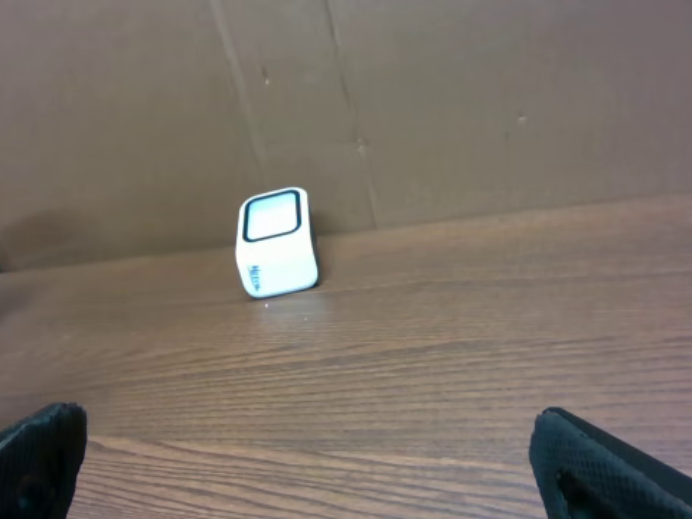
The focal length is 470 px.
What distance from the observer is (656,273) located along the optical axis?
0.431 m

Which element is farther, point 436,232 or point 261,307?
point 436,232

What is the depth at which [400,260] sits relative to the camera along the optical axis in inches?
22.08

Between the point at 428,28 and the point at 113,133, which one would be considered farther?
the point at 113,133

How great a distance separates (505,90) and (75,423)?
21.93 inches

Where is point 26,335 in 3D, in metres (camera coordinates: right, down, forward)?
(-0.436, 0.104, 0.603)

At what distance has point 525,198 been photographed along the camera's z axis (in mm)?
596

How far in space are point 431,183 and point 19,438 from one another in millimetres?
580

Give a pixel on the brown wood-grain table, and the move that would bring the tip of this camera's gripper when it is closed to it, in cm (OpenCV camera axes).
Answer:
(503,332), offset (13.9, 2.7, 30.9)

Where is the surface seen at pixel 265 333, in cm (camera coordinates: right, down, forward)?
(-8.3, 7.7, 48.0)

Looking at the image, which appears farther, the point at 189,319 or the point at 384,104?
the point at 384,104

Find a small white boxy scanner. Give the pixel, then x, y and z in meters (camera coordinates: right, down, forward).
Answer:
(278, 241), at (-0.077, -0.021, 0.529)

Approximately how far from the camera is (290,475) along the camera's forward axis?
315 millimetres

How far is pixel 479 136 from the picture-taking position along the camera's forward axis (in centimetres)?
57.3

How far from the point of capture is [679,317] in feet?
1.230

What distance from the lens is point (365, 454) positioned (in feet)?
1.042

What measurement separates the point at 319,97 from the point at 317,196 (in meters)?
0.136

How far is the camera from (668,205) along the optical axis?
0.536 metres

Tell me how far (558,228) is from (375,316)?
24.2 cm
